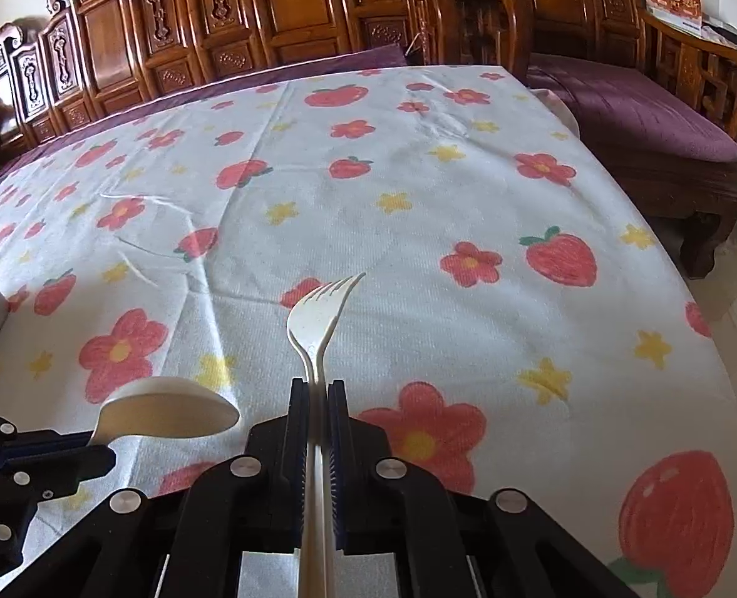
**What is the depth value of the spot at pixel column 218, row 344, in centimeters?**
Close to 19.6 centimeters.

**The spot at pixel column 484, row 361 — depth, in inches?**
That's 7.0 inches.

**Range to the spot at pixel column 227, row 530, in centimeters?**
Looks like 5.7 centimeters.

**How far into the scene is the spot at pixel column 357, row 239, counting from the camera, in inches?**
The depth is 9.6 inches.

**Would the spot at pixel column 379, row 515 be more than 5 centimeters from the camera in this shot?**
Yes.

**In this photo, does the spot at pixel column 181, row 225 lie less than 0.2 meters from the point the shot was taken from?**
No.

